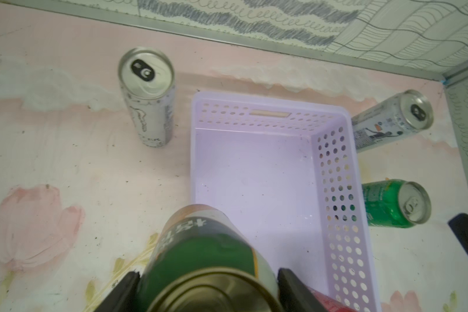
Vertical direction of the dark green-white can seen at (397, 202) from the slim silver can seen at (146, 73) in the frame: down
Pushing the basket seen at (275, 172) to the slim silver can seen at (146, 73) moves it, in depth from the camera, closer
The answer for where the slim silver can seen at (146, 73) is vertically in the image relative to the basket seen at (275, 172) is up.
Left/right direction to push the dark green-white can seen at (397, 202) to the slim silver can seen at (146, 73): left.
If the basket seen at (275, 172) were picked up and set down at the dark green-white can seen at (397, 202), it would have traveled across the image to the right.
